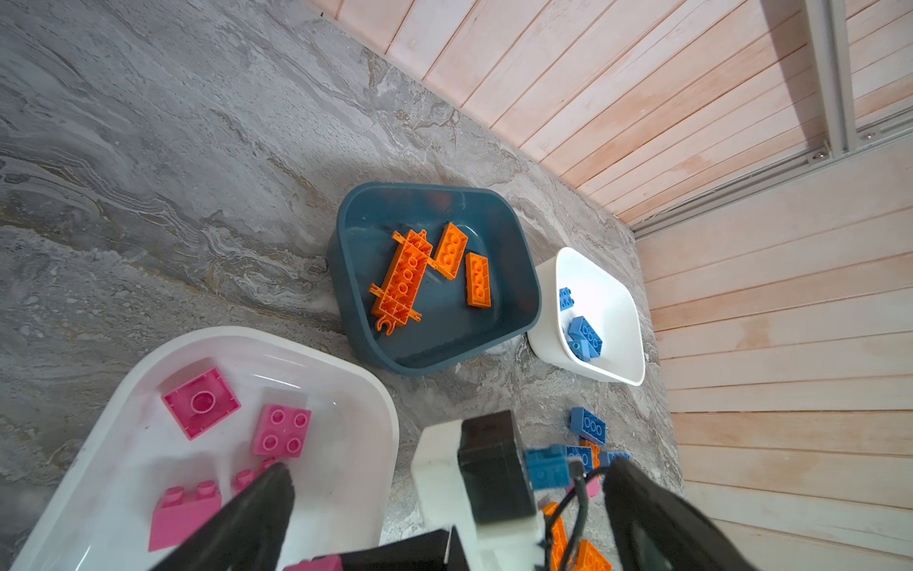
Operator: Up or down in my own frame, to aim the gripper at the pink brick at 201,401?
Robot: Move down.
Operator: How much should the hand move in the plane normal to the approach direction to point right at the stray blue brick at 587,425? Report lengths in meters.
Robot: It's 0.213 meters right and 0.284 meters down.
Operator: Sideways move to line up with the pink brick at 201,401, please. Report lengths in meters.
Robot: It's 0.158 meters left.
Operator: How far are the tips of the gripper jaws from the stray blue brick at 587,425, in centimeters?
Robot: Estimated at 45.0 centimeters.
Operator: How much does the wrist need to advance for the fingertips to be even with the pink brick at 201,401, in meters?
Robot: 0.098 meters in the pointing direction.
